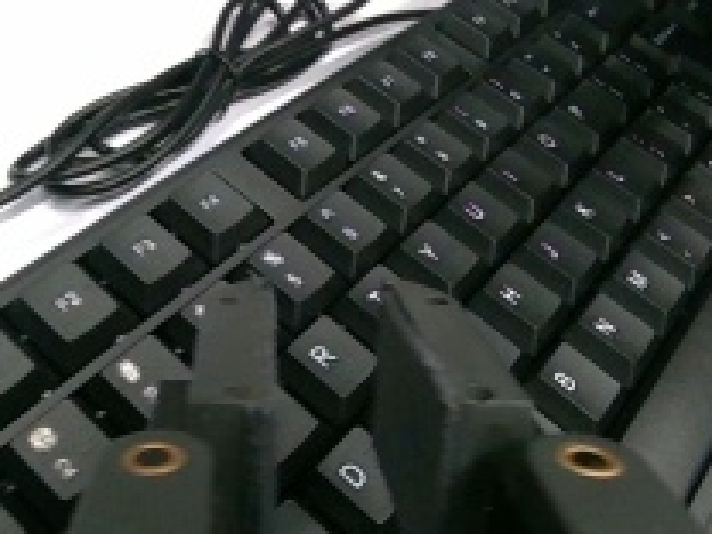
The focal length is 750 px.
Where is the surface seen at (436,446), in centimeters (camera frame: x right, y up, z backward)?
(0.8, -1.9, -7.9)

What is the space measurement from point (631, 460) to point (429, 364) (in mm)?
22

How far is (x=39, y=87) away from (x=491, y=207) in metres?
0.124

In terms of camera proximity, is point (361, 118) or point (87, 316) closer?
point (87, 316)

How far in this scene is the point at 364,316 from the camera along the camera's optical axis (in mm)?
150

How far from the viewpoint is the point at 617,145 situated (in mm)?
209

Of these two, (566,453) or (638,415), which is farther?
(638,415)

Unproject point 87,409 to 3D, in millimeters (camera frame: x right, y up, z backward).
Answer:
(-47, -25, -123)

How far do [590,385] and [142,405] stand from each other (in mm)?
89

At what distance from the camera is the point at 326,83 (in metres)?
0.196

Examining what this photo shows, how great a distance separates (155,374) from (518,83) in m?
0.136

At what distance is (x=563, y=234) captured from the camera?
7.13 inches

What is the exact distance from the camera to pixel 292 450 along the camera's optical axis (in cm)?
12.7

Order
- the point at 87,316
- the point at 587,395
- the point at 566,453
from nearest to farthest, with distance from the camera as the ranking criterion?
the point at 566,453
the point at 87,316
the point at 587,395

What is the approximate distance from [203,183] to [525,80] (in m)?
0.103

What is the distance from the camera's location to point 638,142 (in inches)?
8.42

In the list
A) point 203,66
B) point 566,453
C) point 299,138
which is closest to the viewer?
point 566,453

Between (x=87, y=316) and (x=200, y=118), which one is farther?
(x=200, y=118)

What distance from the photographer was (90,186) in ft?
0.560

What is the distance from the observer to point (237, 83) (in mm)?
205

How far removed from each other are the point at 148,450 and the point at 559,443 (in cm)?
3.9

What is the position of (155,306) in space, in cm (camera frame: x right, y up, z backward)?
(-3.9, -0.8, -14.0)

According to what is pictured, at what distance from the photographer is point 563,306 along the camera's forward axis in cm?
16.8
